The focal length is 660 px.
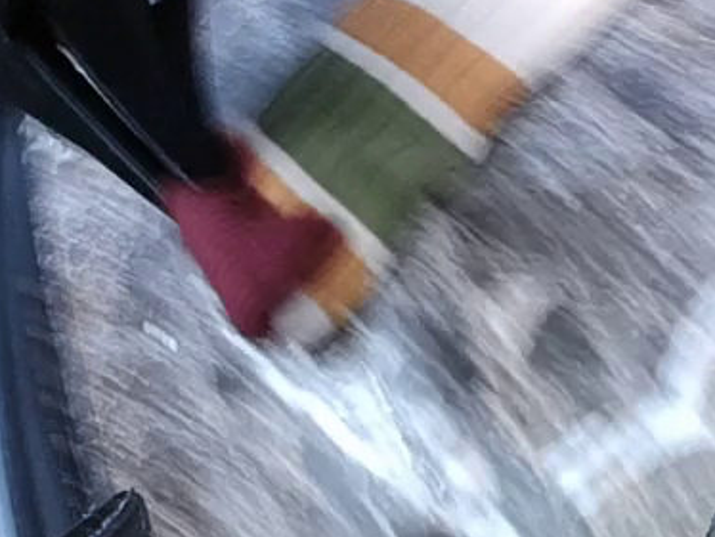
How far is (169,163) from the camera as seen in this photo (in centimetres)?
16.6

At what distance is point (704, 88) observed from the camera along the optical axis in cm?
13.1

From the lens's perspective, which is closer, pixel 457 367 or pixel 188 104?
pixel 457 367

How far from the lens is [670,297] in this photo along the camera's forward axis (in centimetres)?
12.0

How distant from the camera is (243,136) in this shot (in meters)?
0.203

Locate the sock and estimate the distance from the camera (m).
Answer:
(417, 113), 0.165 m

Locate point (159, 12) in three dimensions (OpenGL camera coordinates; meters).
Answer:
(-0.059, 0.072, -0.174)

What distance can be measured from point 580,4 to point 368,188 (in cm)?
7.4

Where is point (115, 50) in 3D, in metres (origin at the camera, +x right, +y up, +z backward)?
(-0.059, 0.050, -0.144)

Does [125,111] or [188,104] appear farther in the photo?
[188,104]

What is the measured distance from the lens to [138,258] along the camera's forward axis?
0.702 feet

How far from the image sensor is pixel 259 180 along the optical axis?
186 millimetres

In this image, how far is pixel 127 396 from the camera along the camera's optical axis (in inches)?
7.56

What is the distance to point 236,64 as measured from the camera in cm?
22.9

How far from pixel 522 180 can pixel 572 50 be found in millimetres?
39

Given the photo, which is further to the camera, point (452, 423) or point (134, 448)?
point (134, 448)
